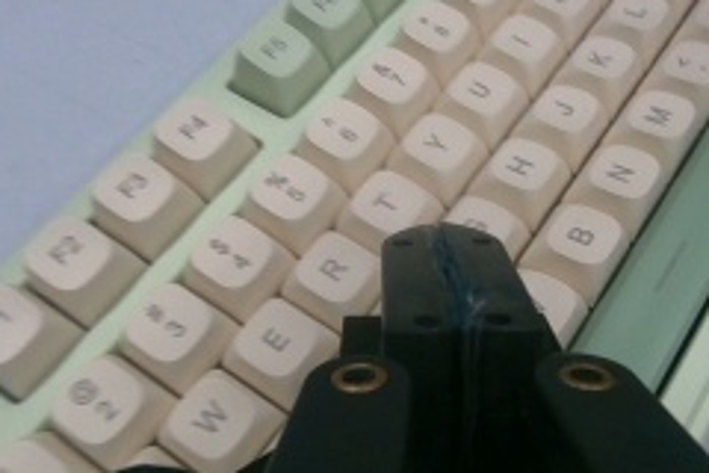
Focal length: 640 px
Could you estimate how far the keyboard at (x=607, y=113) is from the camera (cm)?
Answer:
14.8 cm
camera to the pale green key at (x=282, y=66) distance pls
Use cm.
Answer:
14.9 cm
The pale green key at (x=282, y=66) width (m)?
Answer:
0.020 m
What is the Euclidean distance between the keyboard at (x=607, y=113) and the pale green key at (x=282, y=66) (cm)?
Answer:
7.6 cm
